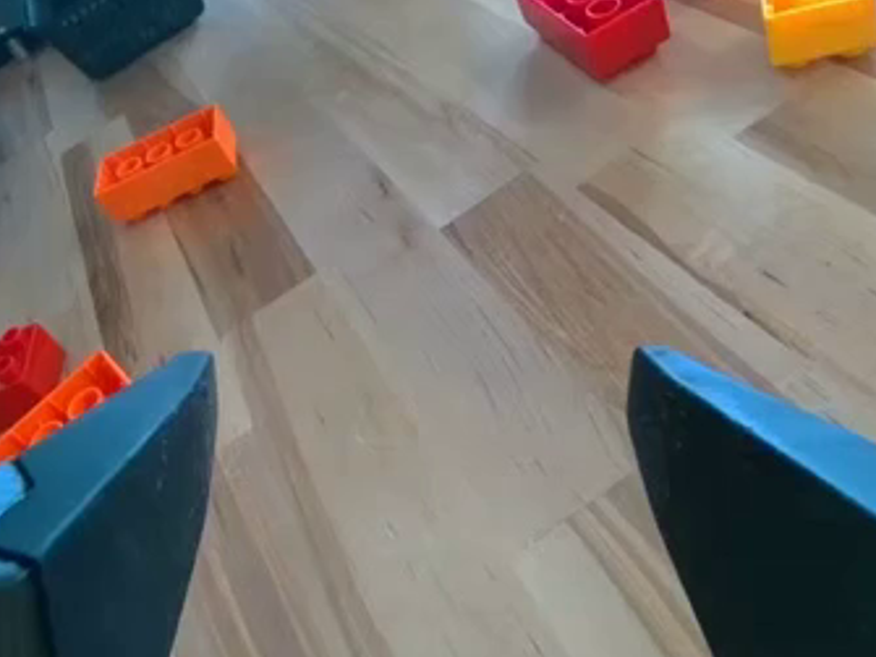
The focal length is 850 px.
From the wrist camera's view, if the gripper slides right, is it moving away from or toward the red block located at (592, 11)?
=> Toward.
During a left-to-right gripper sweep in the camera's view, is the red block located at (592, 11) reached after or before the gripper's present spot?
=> After.
